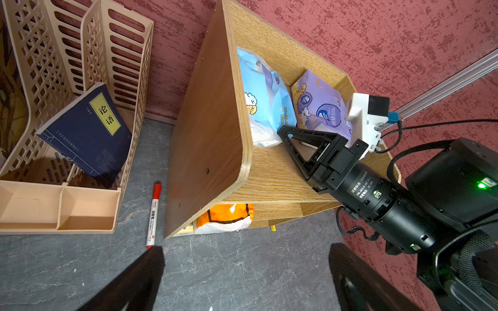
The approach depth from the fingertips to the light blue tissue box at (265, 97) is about 19.5 centimetres.
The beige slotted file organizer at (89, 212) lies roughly 44.2 centimetres from the fingertips.
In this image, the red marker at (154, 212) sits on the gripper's left.
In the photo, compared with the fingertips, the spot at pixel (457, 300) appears lower.
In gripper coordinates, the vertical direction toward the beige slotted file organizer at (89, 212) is down.
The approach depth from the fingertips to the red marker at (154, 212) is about 25.9 centimetres.
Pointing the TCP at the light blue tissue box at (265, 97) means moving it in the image up.
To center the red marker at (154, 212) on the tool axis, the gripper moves 22.7 centimetres to the left and 22.4 centimetres down.
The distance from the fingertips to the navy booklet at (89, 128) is 39.8 centimetres.
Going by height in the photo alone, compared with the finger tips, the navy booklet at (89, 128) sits higher.
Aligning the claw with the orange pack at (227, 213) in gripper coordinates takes 3.2 centimetres to the left and 12.1 centimetres down.
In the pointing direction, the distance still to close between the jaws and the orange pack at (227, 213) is 15.1 centimetres.
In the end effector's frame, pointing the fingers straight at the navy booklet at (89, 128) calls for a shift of 30.3 centimetres to the left and 2.3 centimetres down.
